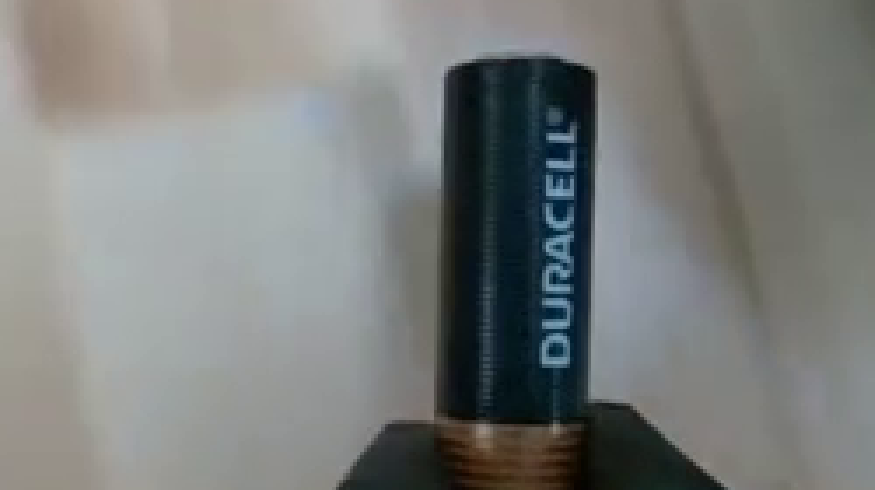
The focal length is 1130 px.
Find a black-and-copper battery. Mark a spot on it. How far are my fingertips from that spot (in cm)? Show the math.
Where the fingertips would meet: at (478, 469), depth ≈ 10.9 cm
Black-and-copper battery: at (516, 96), depth ≈ 9.6 cm
Forward = object depth − fingertip depth = 9.6 − 10.9 = -1.3 cm
Right of the fingertips ≈ 0.2 cm
Down from the fingertips ≈ -3.4 cm
Distance = √(forward² + right² + down²) = √((-1.3)² + 0.2² + (-3.4)²) = 3.6 cm
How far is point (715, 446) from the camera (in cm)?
12.7
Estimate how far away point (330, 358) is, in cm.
12.8
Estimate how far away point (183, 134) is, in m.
0.131
